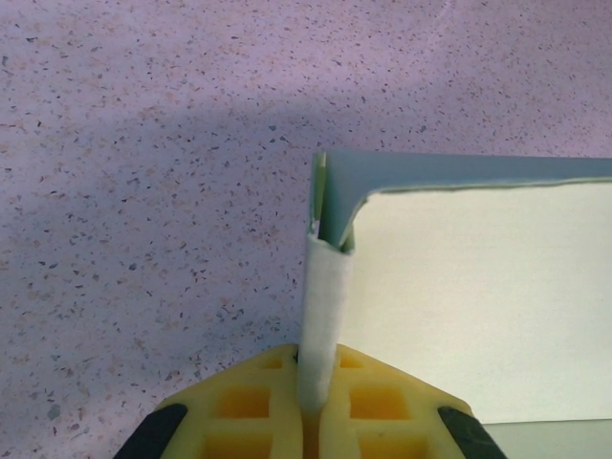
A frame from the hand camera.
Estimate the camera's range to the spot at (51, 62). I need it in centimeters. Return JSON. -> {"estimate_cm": 19.4}
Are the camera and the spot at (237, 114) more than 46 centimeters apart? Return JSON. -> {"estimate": false}
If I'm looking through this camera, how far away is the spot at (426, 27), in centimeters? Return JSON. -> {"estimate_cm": 30.3}
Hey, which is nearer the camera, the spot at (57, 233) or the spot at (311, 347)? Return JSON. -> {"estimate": "spot at (311, 347)"}
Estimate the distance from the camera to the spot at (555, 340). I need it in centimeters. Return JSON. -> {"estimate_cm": 11.5}
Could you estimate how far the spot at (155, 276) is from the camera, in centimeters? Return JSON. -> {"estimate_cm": 17.2}
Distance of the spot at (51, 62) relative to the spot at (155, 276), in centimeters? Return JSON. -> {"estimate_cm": 12.9}
